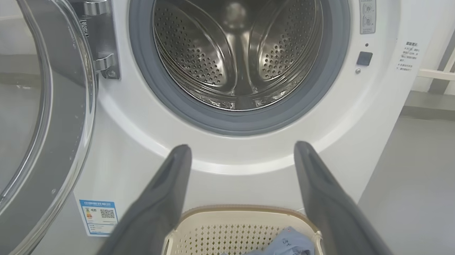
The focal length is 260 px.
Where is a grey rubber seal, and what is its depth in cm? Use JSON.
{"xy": [236, 123], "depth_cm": 46.5}
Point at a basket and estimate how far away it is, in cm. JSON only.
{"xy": [232, 230], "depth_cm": 53.5}
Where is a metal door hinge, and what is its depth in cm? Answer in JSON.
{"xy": [95, 15], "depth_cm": 32.8}
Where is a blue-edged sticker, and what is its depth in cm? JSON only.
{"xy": [99, 214], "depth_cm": 50.6}
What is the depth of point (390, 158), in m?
0.975
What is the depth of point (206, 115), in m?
0.454
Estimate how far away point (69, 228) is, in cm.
52.2
